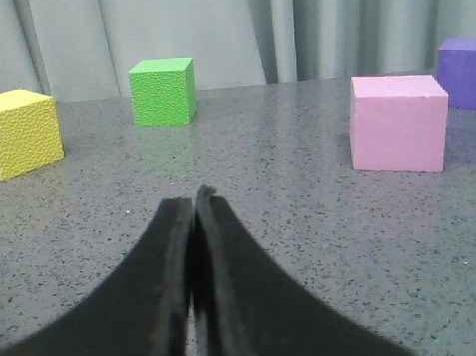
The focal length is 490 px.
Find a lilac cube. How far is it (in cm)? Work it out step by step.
Location: (472, 63)
Edges: (474, 39), (474, 109)
Apparent size = 109 − 39 = 70 px
Physical size ≈ 7.2 cm
Distance = focal length × physical size / apparent size = 490 × 7.2 / 70 = 50.4 cm
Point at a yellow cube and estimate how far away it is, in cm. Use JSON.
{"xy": [13, 132], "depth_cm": 41.6}
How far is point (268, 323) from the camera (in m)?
0.066
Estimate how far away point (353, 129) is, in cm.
37.7
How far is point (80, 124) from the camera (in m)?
0.553
